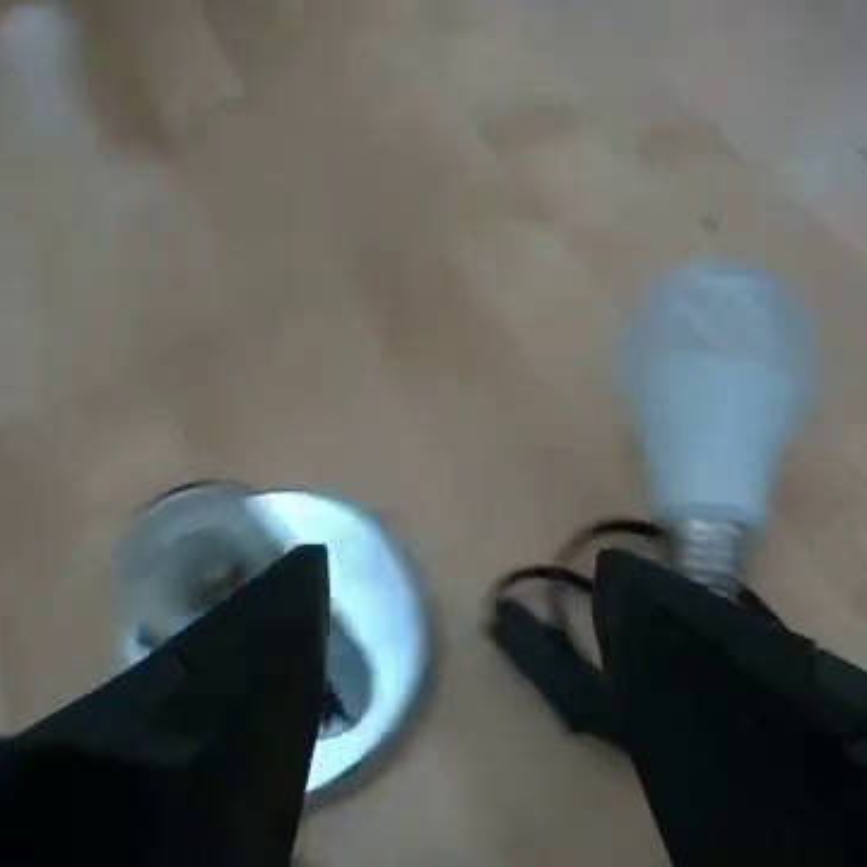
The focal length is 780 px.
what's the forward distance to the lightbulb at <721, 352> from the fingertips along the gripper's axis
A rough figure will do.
11 centimeters
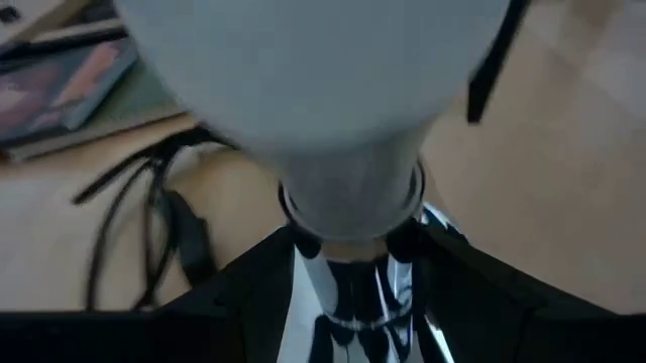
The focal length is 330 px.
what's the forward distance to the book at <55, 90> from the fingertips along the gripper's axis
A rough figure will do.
21 centimeters
